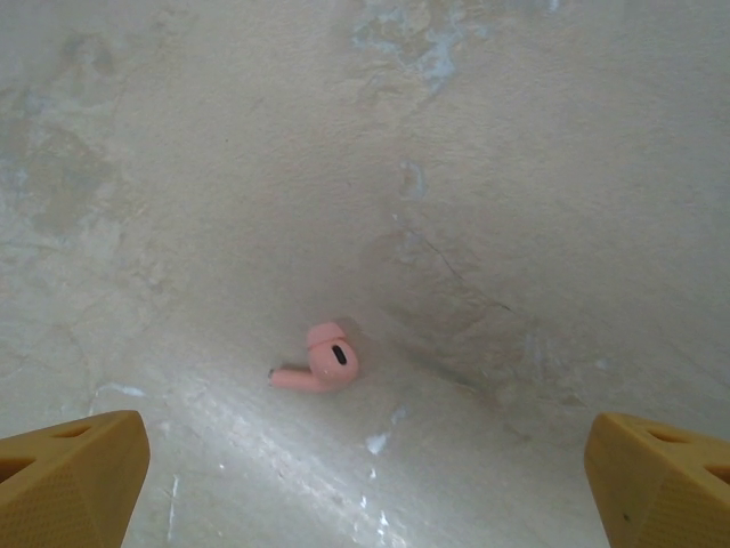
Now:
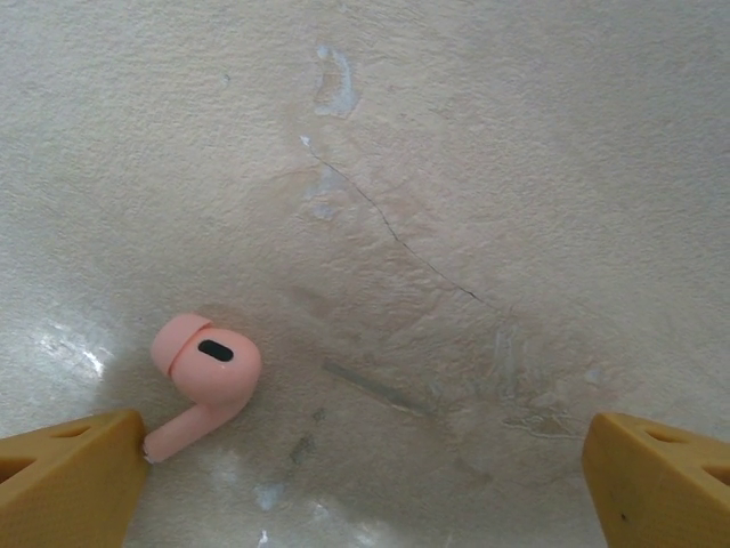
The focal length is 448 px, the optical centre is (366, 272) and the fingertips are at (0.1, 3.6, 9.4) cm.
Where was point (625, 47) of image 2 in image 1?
[602, 141]
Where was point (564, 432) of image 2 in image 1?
[583, 405]
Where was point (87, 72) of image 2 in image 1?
[272, 188]
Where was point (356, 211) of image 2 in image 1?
[427, 257]
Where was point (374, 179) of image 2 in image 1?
[438, 237]
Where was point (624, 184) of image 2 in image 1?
[611, 229]
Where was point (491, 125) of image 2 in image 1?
[512, 198]
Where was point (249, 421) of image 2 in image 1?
[362, 393]
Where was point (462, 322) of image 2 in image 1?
[501, 326]
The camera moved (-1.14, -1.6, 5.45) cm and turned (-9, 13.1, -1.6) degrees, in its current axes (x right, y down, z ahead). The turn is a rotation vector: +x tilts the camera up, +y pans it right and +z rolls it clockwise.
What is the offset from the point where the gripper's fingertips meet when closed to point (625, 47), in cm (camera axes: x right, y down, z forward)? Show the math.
In image 1: (602, 141)
Lens distortion: small
With the camera's turn undone = (602, 141) rotated by (9, -13.1, 1.6) degrees = (497, 81)
Parallax in x = 497 - 625 = -128 px
Pixels from centre = 497 - 366 = 131 px
Depth = (focal length * move right - pixels from centre * move ahead) / parallax = (448 * (-1.14) - 131 * 5.45) / (-128) = (-510.72 - 713.95) / (-128) = -1224.67 / (-128) = 9.6 cm
Right of the camera = (x - centre x) * depth / focal length = (625 - 366) * 9.6 / 448 = 5.5 cm
Down from the camera = (y - centre y) * depth / focal length = (47 - 272) * 9.6 / 448 = -4.8 cm
From the fingertips = (right, down, depth) - fingertips = (5.5, -4.8, 9.6) - (0.1, 3.6, 9.4) = (5.4, -8.4, 0.2) cm
Between the fingers? no
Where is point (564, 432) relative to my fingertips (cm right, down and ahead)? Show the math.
In image 1: (583, 405)
Lens distortion: small
With the camera's turn undone = (583, 405) rotated by (9, -13.1, 1.6) degrees = (460, 328)
Parallax in x = 460 - 564 = -104 px
Pixels from centre = 460 - 366 = 94 px
Depth = (focal length * move right - pixels from centre * move ahead) / parallax = (448 * (-1.14) - 94 * 5.45) / (-104) = (-510.72 - 512.3) / (-104) = -1023.02 / (-104) = 9.8 cm
Right of the camera = (x - centre x) * depth / focal length = (564 - 366) * 9.8 / 448 = 4.3 cm
Down from the camera = (y - centre y) * depth / focal length = (432 - 272) * 9.8 / 448 = 3.5 cm
From the fingertips = (right, down, depth) - fingertips = (4.3, 3.5, 9.8) - (0.1, 3.6, 9.4) = (4.2, -0.1, 0.4) cm
Between the fingers? maybe
